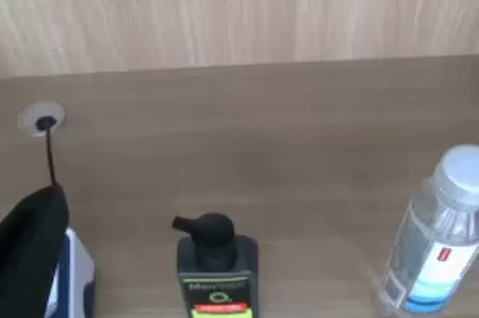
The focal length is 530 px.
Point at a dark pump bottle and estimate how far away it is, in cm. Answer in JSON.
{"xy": [216, 252], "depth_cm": 38.6}
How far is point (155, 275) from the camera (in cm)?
51.8
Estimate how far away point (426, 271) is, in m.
0.390
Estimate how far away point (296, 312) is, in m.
0.498
